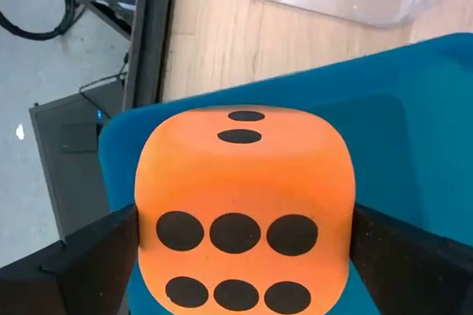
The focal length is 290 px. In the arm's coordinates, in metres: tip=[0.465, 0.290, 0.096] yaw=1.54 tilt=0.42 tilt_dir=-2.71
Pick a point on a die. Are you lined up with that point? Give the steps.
Die: at (244, 189)
Going straight down, the gripper lands at: (239, 211)
Error right in the picture ≈ 0.004 m
Error up in the picture ≈ 0.009 m
Picture right, in the arm's axes = (cos(yaw), sin(yaw)) = (cos(1.54), sin(1.54)) = (0.031, 1.000)
Picture up, in the arm's axes = (-sin(yaw), cos(yaw)) = (-1.000, 0.031)
Move = error right · picture right + error up · picture up = 0.004 · (0.031, 1.000) + 0.009 · (-1.000, 0.031) = (-0.009, 0.004) m
New position = tip + move = (0.465, 0.290) + (-0.009, 0.004) = (0.456, 0.294) m
Length of the move = √((-0.009)² + 0.004²) = 0.010 m
Lined up (within 0.02 m)? 0.010 < 0.02, so yes
